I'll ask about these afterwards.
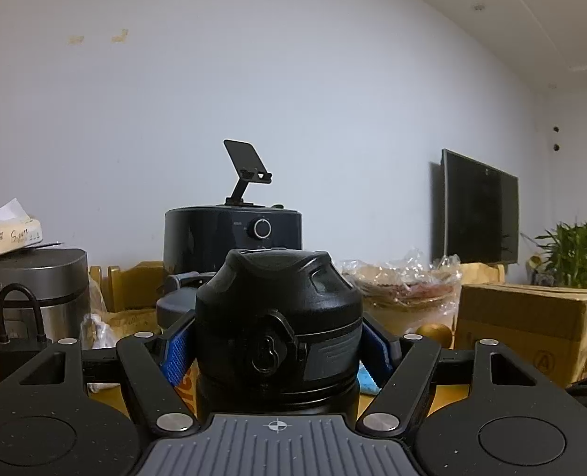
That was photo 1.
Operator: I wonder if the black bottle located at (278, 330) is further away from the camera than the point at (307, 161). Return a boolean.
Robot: False
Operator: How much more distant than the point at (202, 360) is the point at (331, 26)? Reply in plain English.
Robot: Relative to the camera, the point at (331, 26) is deeper than the point at (202, 360) by 112.6cm.
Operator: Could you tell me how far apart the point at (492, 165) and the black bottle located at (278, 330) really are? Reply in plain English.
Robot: distance from the point at (492, 165) to the black bottle located at (278, 330) is roughly 229.1cm
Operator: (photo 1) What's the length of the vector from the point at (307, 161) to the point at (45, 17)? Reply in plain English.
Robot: A string stretched from the point at (307, 161) to the point at (45, 17) would measure 101.7cm.
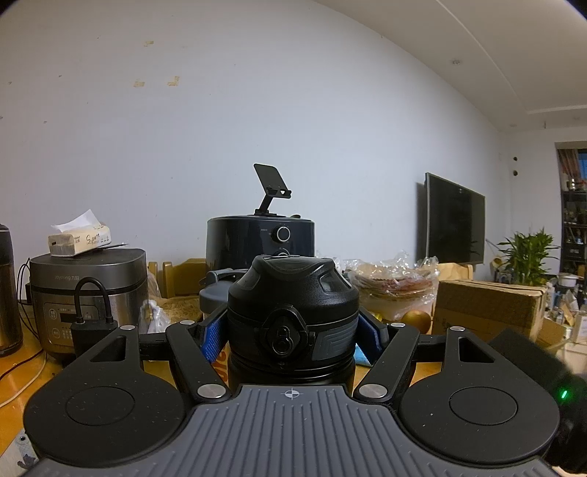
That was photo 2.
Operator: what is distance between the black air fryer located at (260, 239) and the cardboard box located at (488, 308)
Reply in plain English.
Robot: A string stretched from the black air fryer located at (260, 239) to the cardboard box located at (488, 308) would measure 49.2cm.
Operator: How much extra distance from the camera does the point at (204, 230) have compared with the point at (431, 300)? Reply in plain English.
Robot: With the point at (431, 300) set to zero depth, the point at (204, 230) sits at 30.3cm.
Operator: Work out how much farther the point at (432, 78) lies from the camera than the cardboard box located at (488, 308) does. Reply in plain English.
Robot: Subtracting the depth of the cardboard box located at (488, 308) from that of the point at (432, 78) gives 119.9cm.
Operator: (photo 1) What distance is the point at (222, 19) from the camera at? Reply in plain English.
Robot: The distance between the lens and the point at (222, 19) is 99.7cm.
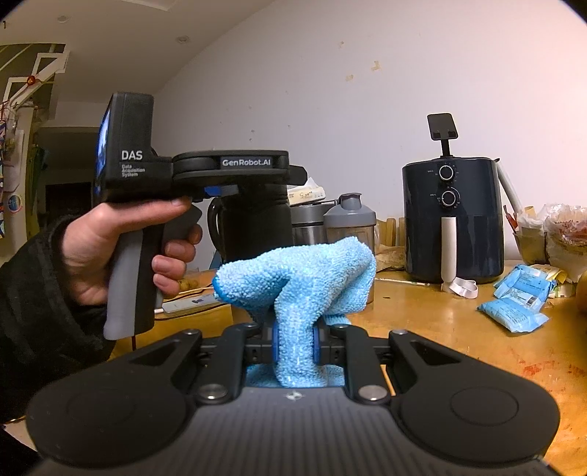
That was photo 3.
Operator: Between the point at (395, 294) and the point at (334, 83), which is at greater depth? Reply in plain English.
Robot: In this photo, of the point at (395, 294) and the point at (334, 83), the more distant one is the point at (334, 83).
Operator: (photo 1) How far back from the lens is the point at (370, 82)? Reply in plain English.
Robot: The camera's distance to the point at (370, 82) comes out to 134.6cm.
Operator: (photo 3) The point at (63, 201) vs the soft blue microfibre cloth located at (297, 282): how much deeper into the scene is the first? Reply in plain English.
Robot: Relative to the soft blue microfibre cloth located at (297, 282), the point at (63, 201) is further back by 281.8cm.
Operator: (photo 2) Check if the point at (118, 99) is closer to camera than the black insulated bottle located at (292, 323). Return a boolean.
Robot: False
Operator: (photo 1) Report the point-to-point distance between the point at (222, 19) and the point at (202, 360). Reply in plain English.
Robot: Taking depth into account, the point at (222, 19) and the point at (202, 360) are 119.8cm apart.
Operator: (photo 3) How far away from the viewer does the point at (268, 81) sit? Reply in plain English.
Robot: From where the picture was taken, the point at (268, 81) is about 134.8cm away.
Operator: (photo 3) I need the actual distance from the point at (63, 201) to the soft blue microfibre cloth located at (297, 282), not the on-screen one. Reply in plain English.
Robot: The point at (63, 201) and the soft blue microfibre cloth located at (297, 282) sit about 444.7cm from each other.
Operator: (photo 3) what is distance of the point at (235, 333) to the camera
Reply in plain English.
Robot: The point at (235, 333) is at a depth of 9.0cm.
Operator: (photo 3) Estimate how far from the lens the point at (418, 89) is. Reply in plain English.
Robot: The point at (418, 89) lies at roughly 88.8cm from the camera.
